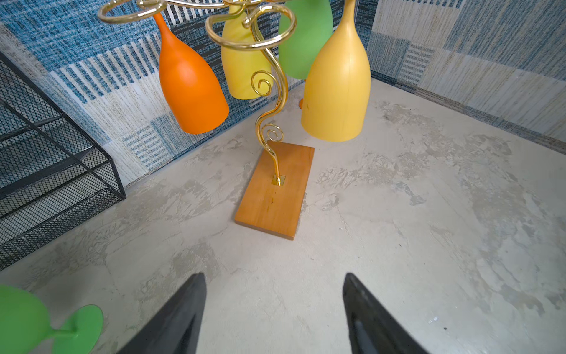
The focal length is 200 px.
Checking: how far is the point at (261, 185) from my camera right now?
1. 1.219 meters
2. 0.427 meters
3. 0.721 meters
2
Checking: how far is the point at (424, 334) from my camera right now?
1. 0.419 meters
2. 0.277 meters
2
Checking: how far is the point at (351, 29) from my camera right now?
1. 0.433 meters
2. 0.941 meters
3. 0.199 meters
3
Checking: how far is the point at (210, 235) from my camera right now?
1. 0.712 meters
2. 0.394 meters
2
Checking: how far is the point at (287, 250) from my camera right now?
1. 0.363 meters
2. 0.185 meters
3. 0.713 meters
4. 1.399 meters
1
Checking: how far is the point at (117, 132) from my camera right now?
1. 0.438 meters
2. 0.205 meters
1
